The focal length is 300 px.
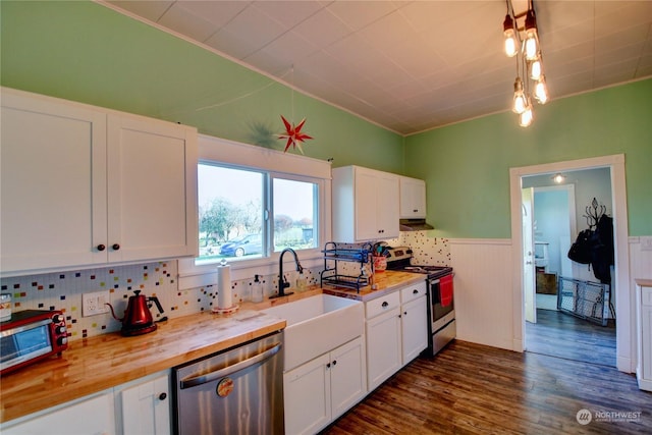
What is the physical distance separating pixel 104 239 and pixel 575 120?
417 centimetres

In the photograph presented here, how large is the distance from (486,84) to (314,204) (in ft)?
6.55

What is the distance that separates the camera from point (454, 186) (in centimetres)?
390

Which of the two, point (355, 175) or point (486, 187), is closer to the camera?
point (355, 175)

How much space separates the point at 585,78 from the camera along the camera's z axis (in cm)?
280

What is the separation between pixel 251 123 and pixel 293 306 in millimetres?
1507

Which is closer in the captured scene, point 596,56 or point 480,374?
point 596,56

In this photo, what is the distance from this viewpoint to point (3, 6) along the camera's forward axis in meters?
1.42

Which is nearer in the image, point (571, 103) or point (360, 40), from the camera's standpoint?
point (360, 40)

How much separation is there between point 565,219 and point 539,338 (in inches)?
94.4

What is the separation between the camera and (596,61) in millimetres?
2504

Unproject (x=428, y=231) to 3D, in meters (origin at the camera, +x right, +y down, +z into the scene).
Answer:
(1.40, 0.19, 4.11)

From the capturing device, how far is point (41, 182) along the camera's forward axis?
1.28 m

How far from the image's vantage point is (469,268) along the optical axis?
374 cm

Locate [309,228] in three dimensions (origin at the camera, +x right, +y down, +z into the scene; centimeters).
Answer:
(-16, 11, 295)

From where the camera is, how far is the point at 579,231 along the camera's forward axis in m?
4.86

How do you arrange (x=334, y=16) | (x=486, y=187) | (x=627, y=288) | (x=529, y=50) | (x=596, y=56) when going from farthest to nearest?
(x=486, y=187), (x=627, y=288), (x=596, y=56), (x=334, y=16), (x=529, y=50)

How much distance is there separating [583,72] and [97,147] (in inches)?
147

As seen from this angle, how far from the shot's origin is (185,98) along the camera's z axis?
2059 millimetres

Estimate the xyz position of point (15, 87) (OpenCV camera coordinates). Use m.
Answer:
(-1.50, -0.63, 1.45)

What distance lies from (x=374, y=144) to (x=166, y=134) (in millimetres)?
2656

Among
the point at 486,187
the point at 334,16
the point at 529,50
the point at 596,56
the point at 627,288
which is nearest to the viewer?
the point at 529,50

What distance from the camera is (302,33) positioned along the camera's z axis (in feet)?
6.73
